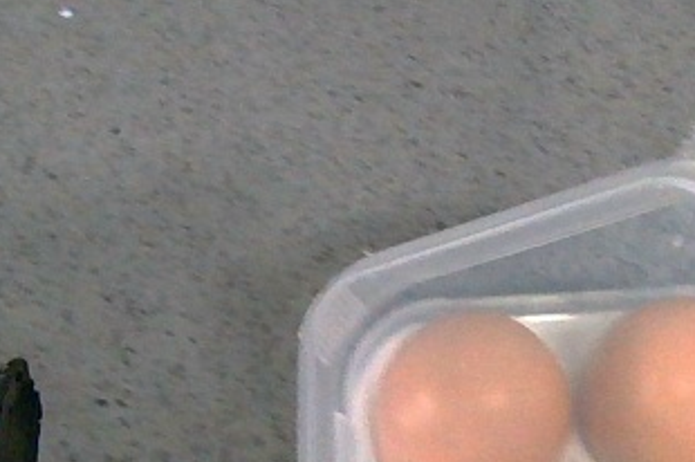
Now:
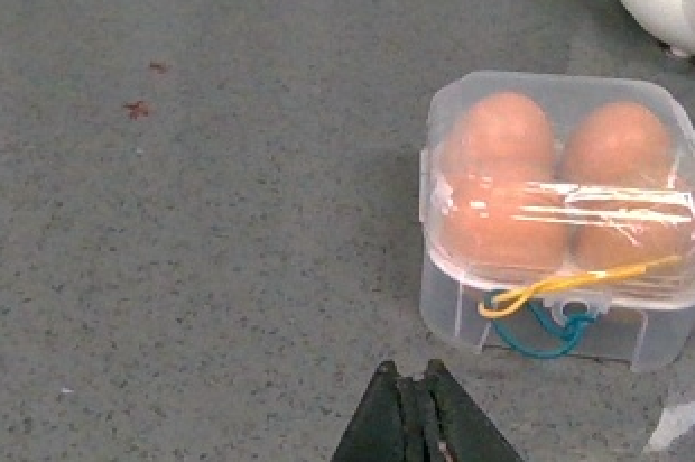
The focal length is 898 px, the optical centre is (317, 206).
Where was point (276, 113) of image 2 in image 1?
[117, 217]
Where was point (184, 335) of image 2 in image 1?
out of view
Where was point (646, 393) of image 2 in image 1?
out of view
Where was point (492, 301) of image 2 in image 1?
out of view
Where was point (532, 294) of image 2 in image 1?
out of view
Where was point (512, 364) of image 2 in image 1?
out of view
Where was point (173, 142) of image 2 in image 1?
out of view
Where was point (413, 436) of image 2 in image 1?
on the gripper
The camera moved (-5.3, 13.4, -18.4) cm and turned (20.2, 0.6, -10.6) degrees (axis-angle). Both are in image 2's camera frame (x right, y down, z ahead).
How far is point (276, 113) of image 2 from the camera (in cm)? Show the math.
Same point in image 1: (117, 217)
Lens distortion: small
Without the rotation = (117, 217) rotated by (-20.2, -0.6, 10.6) degrees = (65, 505)
Disparity in y = 505 − 113 = 392 px
Pixels from centre = 505 − 206 = 299 px
Depth = (focal length × move down − pixels from centre × move ahead) / disparity = (898 × 13.4 − 299 × (-18.4)) / 392 = (12033.2 − (-5501.6)) / 392 = 17534.8 / 392 = 44.7 cm
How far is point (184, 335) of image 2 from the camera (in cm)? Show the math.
Same point in image 1: out of view, so can't triangulate
Depth by eye ≈ 31.2 cm
